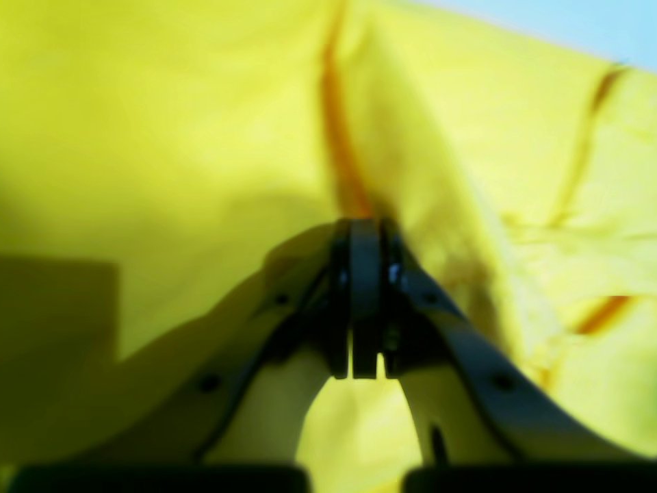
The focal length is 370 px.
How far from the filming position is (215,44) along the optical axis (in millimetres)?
107

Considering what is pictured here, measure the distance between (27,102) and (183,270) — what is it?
0.05 metres

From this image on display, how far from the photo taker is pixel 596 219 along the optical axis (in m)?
0.18

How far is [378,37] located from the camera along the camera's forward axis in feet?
0.40

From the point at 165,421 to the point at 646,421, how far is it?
0.29 m

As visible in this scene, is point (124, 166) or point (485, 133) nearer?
point (124, 166)

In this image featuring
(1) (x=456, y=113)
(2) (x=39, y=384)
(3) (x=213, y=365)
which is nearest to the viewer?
(3) (x=213, y=365)

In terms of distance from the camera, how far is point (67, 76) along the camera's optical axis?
9.6 cm

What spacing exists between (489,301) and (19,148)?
146 millimetres

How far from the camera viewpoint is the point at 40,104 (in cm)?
9.4

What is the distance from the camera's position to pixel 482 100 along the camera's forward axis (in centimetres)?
14.4

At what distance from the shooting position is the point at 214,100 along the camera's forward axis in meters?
0.11

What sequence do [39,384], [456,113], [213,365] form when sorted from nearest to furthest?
[213,365] < [39,384] < [456,113]

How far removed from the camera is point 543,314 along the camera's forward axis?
165 millimetres

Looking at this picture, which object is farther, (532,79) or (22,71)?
(532,79)

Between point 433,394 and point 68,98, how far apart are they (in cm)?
11.0

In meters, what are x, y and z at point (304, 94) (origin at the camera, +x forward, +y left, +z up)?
(0.118, 0.007, 0.047)

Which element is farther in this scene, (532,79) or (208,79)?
(532,79)

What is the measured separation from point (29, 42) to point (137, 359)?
0.268 ft

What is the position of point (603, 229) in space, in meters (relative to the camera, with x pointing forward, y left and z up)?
(0.181, -0.144, 0.009)

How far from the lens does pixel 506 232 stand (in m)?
0.15

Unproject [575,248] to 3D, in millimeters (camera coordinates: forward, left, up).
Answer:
(167, -118, -1)
